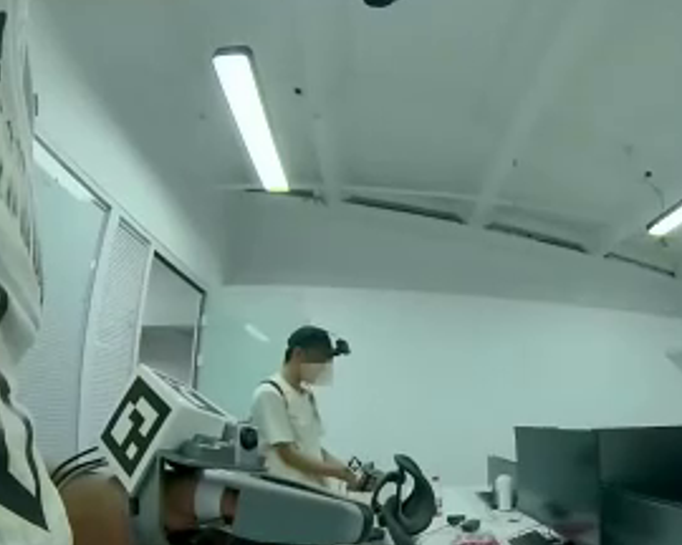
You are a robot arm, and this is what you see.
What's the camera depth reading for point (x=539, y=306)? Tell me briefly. About 3.55 meters from the camera.
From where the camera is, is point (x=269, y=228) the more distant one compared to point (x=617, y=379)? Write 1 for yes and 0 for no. 1
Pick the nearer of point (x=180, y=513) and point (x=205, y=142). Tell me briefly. Point (x=180, y=513), by the look of it.
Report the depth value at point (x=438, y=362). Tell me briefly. The depth is 3.37 meters.
